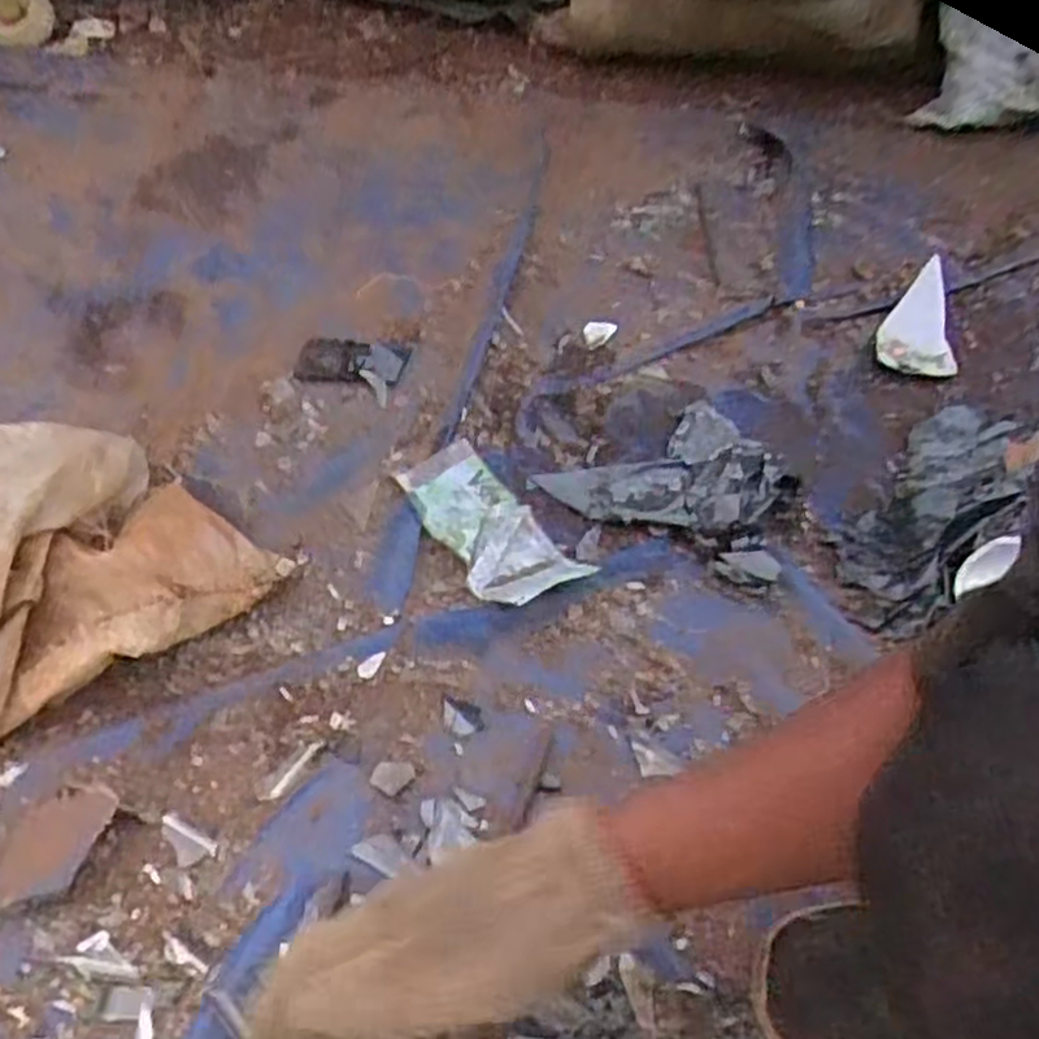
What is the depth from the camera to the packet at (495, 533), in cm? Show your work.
Edge pixels: (416, 463), (547, 591)
Actual span across the view ≈ 14.2 cm
Span in the image = √((547 - 416)² + (591 - 463)²) = 183 px
Focal length ≈ 930 px
Distance from the camera = focal length × actual span / span in the image = 930 × 14.2 / 183 = 72.2 cm
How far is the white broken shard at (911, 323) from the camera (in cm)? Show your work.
Edge pixels: (933, 254), (952, 376)
Actual span across the view ≈ 12.0 cm
Span in the image = √((952 - 933)² + (376 - 254)²) = 123 px
Distance from the camera = focal length × actual span / span in the image = 930 × 12.0 / 123 = 90.7 cm
